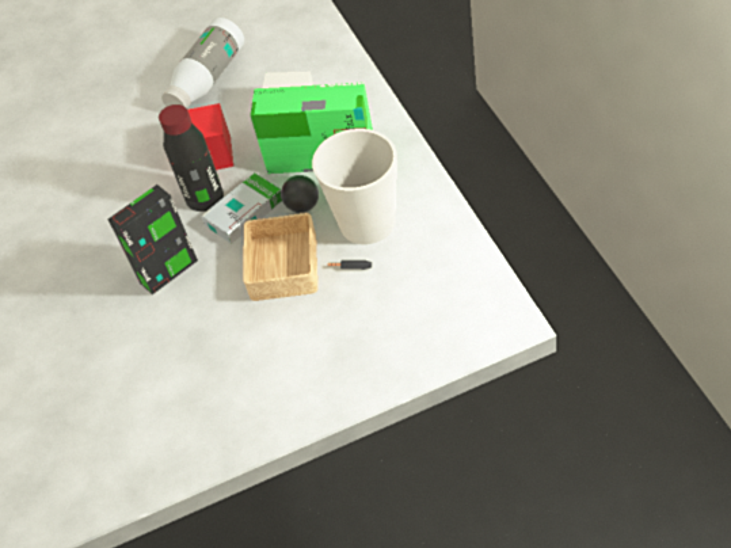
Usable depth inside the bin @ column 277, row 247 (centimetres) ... 2.6
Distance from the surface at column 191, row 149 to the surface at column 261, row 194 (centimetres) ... 8.9
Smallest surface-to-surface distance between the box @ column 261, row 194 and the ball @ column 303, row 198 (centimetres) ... 0.5
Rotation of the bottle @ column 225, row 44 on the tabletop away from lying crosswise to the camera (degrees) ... 65
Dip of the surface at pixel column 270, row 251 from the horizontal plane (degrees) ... 0
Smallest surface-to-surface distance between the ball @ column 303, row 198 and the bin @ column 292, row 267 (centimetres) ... 1.6
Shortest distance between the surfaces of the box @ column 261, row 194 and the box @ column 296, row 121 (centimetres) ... 1.5
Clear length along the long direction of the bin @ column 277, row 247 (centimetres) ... 7.7
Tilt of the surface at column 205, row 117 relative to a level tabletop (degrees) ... 0
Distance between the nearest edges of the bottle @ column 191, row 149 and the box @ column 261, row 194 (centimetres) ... 1.1
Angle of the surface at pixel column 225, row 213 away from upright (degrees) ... 90
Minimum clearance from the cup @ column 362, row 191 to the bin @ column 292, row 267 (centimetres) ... 2.2
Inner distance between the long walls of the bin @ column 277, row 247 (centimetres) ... 6.4
